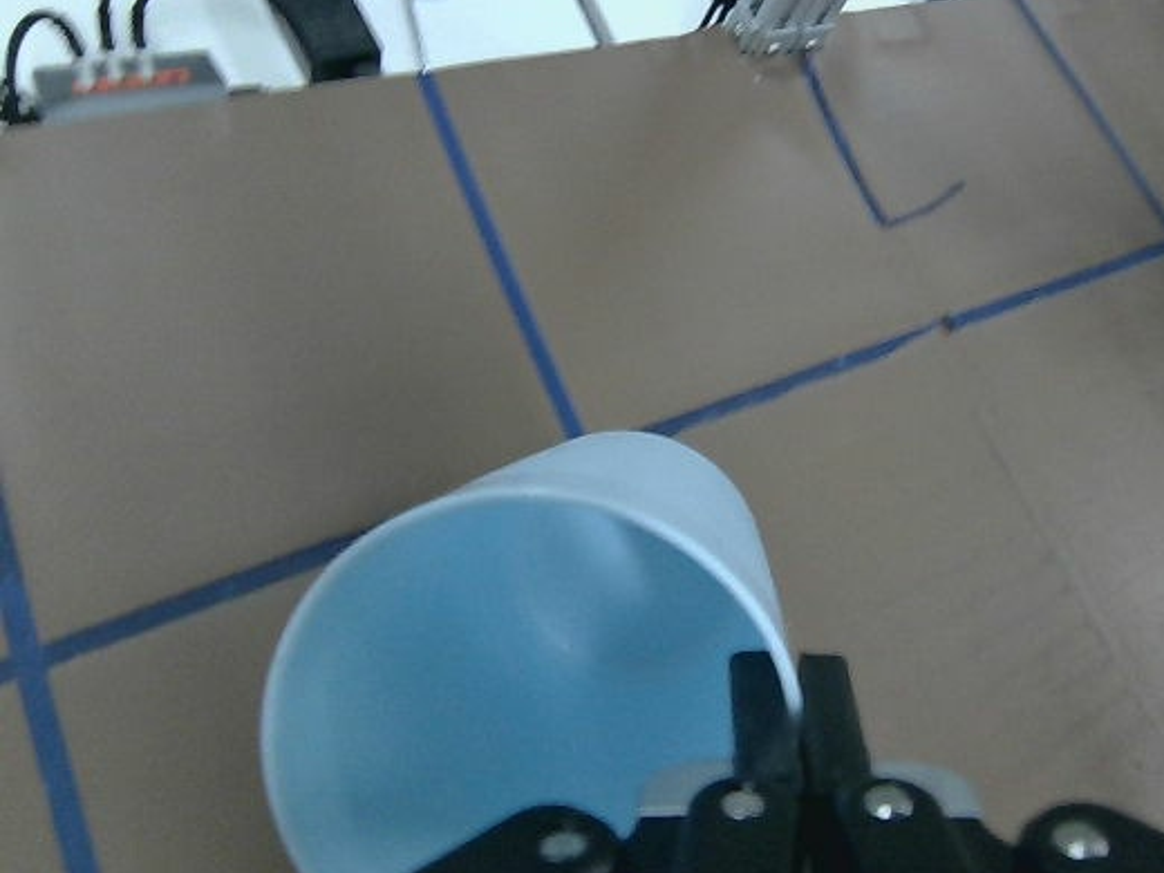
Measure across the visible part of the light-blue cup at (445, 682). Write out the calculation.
True size ≈ 8.0 cm
Edges: (262, 739), (771, 583)
Apparent size = √((771 − 262)² + (739 − 583)²) = 532 px
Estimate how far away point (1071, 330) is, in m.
0.680
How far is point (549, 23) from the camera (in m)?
0.736
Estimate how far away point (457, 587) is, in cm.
19.5
